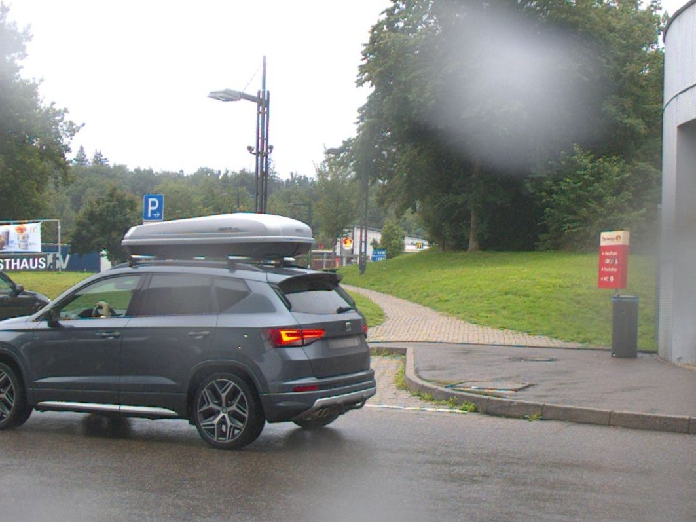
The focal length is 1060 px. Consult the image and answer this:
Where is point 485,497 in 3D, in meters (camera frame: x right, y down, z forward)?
(0.96, 1.58, 7.41)

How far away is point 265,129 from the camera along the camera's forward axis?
23.2 m

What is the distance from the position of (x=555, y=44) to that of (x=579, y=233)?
9.32 meters

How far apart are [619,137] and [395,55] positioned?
31.3 feet

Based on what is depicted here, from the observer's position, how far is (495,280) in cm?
3158

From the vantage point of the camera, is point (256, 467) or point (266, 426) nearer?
point (256, 467)

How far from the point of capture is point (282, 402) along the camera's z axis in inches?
350

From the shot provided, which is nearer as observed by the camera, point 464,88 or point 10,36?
point 464,88

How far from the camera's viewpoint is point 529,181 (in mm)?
42921

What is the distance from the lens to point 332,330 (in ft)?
30.0

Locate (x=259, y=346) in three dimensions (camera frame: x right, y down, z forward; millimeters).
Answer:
(-757, 691, 9028)

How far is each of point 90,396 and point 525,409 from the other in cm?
462

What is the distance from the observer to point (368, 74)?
43.7 m

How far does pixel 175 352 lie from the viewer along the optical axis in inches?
368

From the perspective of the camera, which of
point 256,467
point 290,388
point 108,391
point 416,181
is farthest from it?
point 416,181

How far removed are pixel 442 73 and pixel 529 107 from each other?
4733 mm

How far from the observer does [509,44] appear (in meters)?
41.7

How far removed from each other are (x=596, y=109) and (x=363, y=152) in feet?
32.7

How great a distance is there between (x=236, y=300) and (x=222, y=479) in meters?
1.90

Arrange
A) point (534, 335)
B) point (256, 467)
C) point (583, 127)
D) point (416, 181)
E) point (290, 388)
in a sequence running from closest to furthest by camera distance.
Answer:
point (256, 467)
point (290, 388)
point (534, 335)
point (583, 127)
point (416, 181)

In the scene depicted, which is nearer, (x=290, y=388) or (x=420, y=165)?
(x=290, y=388)

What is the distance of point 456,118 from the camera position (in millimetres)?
45586

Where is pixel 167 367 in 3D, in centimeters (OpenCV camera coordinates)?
(-162, 91, 947)
